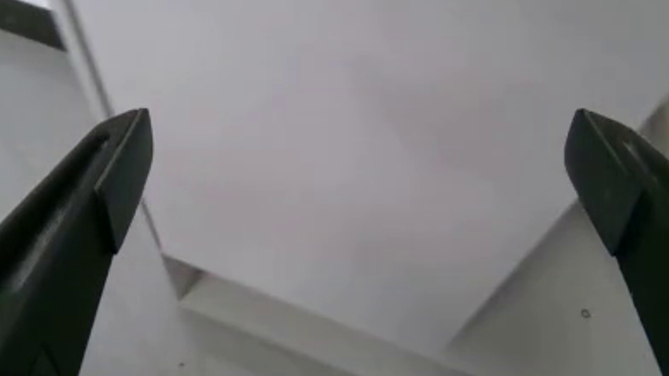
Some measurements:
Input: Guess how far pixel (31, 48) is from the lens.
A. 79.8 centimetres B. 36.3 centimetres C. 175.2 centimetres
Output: A
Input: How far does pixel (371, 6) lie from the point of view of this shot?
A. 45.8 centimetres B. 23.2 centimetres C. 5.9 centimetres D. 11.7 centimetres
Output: B
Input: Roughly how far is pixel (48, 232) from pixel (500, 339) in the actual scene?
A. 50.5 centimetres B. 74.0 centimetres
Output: A
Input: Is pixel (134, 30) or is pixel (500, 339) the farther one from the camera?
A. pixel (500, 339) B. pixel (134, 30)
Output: A
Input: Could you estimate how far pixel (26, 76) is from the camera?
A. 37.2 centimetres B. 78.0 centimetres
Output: B
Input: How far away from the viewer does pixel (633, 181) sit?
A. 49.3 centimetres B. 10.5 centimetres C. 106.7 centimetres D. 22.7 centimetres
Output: B
